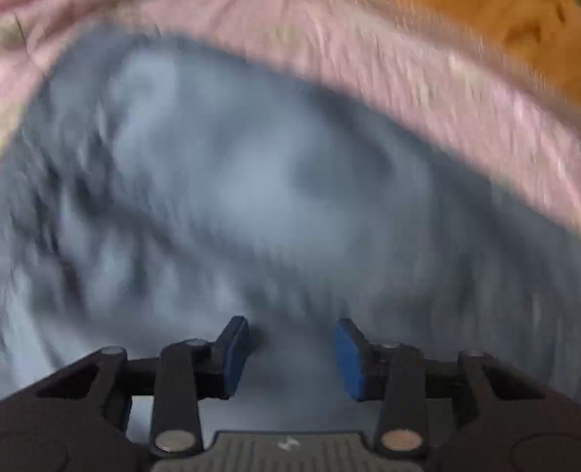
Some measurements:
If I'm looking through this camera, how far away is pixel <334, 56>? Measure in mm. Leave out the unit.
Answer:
360
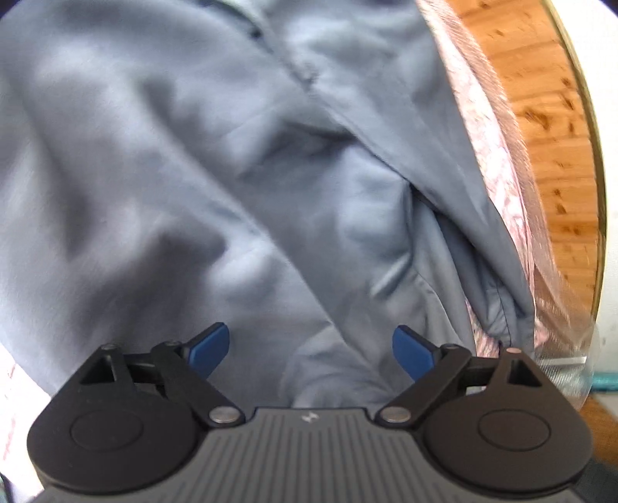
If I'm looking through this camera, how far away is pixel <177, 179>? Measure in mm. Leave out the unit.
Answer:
146
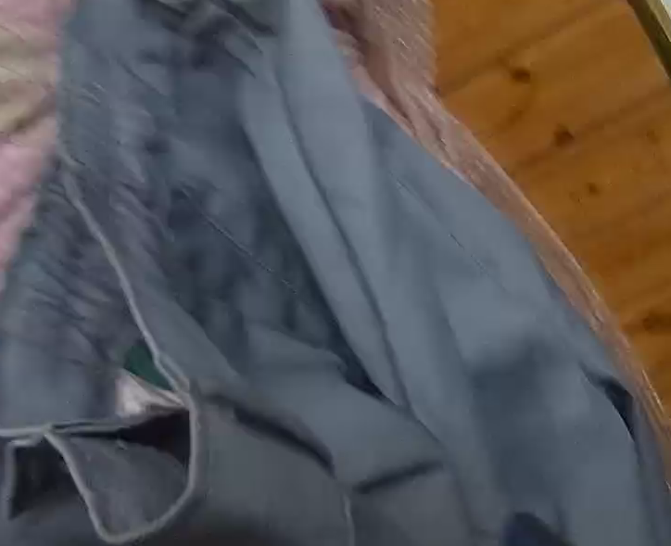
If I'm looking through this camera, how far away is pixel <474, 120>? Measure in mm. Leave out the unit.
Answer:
570
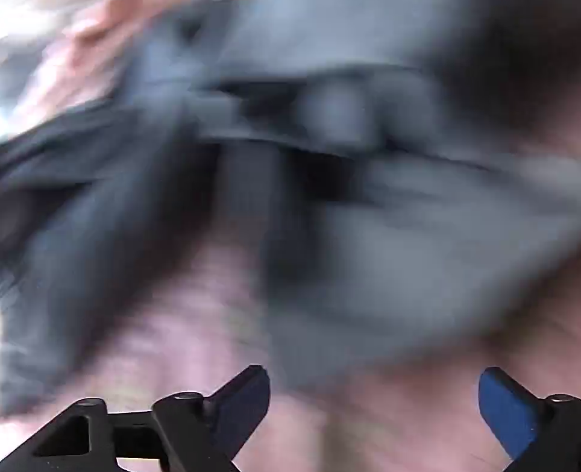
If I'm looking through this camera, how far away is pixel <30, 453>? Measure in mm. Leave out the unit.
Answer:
69
